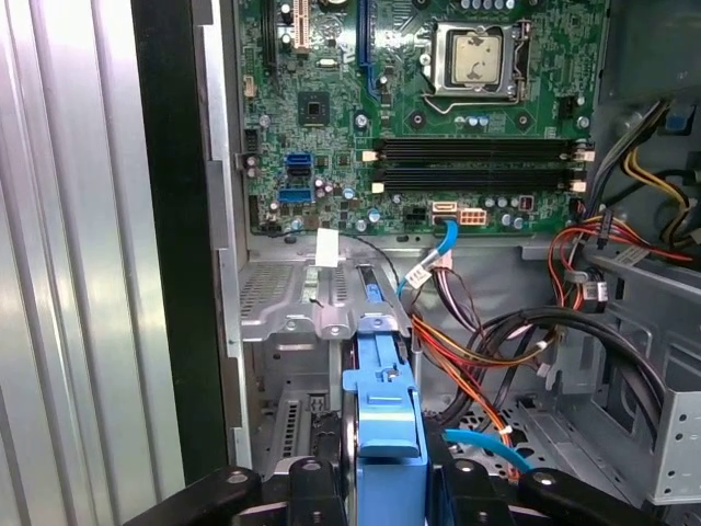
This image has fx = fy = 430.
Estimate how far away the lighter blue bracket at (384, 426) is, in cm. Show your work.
Actual size ≈ 2.0 cm
Edges: (357, 429), (422, 422)
Size in pixels = sqrt((422 - 357)^2 + (429 - 422)^2) = 65 px
Depth = focal length * actual size / size in pixels = 430 * 2.0 / 65 = 13.2 cm
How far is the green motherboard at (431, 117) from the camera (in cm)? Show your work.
Actual size ≈ 24.2 cm
Edges: (244, 117), (590, 117)
Size in pixels = 590 - 244 = 346 px
Depth = focal length * actual size / size in pixels = 430 * 24.2 / 346 = 30.1 cm
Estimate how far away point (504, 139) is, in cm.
30.3
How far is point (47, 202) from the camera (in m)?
0.315
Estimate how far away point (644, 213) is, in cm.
33.3
